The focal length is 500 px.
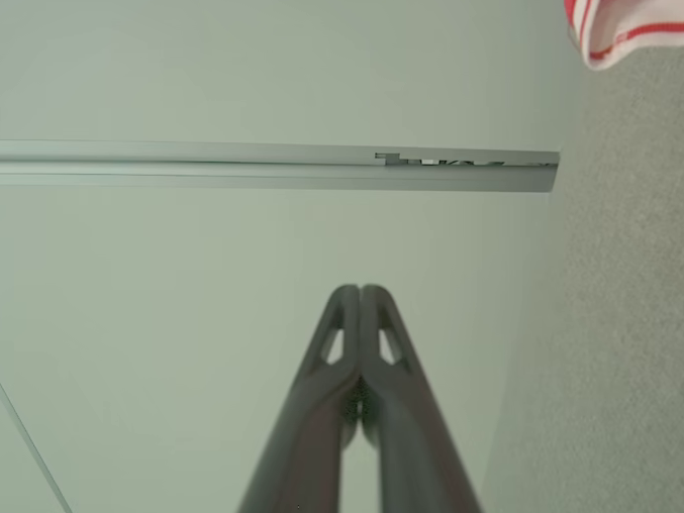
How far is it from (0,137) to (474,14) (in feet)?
2.236

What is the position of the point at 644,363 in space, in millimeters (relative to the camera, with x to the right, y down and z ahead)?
(147, 52, 230)

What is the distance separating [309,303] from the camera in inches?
33.43

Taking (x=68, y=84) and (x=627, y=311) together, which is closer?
(x=627, y=311)

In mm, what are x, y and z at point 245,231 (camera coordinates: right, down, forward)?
(-151, -40, 786)

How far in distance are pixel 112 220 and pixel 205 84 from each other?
27.8cm

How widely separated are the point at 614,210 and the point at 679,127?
66mm

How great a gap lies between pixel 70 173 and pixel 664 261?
780 mm

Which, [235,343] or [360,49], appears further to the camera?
[235,343]

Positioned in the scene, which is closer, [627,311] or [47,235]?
[627,311]

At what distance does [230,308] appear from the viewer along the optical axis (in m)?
0.866

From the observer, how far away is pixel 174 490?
113.5 centimetres

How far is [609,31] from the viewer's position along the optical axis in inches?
5.93

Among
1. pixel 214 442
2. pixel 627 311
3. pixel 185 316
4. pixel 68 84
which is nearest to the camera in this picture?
pixel 627 311

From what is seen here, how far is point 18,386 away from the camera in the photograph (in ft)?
3.271

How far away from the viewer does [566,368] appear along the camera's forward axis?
1.071 ft

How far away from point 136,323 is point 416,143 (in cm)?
58.1

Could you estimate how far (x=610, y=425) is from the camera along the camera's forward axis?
10.23 inches

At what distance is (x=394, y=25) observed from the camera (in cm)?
60.7

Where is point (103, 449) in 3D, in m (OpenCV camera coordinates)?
(-0.515, 0.418, 1.076)

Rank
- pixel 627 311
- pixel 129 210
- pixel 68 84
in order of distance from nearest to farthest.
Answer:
pixel 627 311
pixel 68 84
pixel 129 210

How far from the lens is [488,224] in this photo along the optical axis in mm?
753

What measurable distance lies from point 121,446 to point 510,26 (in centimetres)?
107.6
